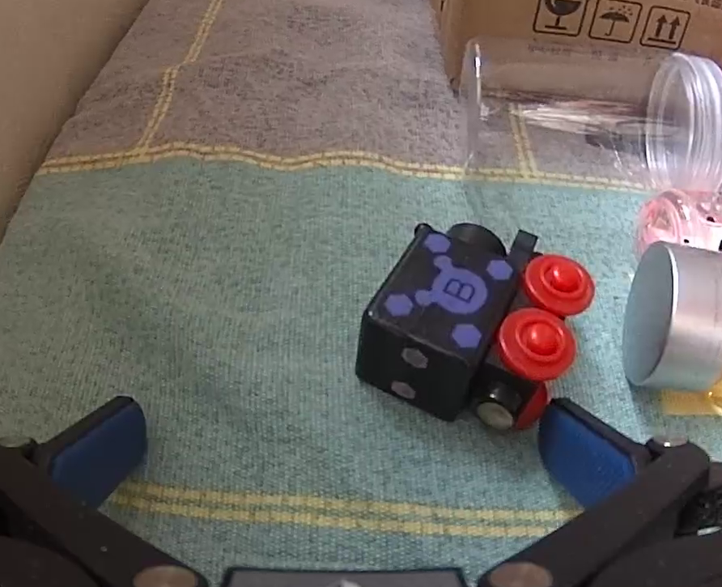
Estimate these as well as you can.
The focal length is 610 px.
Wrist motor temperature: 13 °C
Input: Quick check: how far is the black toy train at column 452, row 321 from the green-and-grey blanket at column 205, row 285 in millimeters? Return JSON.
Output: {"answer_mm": 79}
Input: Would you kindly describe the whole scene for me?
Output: A black toy with red wheels and purple markings lies on its side on a green and grey fabric with yellow stitching. To the right are a clear plastic container, a pink item and a silver-coloured cylindrical object, with part of a cardboard box behind them. The two blue-padded fingers of a gripper are visible at the bottom.
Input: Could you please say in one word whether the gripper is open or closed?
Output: Open
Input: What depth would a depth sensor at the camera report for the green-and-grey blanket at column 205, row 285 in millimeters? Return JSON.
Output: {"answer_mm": 178}
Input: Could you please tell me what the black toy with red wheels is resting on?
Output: The black toy with red wheels is lying on the green part of the fabric.
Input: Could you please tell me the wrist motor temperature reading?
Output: It is 13 °C.
